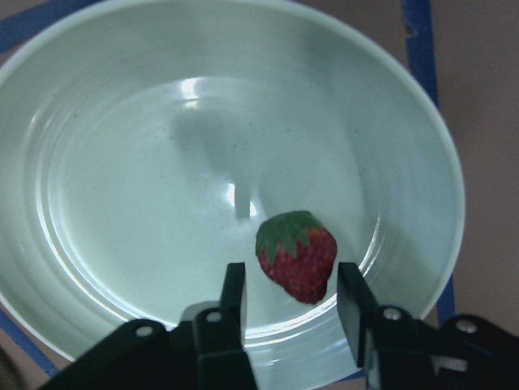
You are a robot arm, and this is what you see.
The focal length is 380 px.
(1) width of the strawberry at (296, 251)? Tell me briefly.
Solution: Best guess: 0.037 m.
